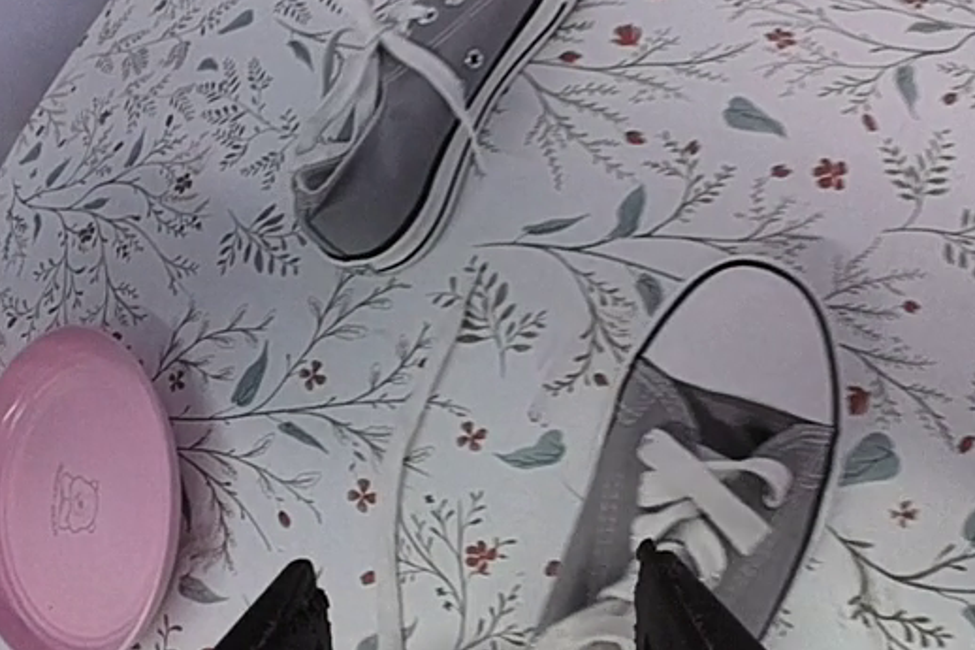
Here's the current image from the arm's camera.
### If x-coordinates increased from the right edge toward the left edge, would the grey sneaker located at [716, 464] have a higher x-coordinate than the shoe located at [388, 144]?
No.

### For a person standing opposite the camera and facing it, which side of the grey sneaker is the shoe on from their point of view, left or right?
Right.

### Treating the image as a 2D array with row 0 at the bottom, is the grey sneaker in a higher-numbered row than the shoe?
No.

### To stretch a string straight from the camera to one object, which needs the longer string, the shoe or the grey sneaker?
The shoe.

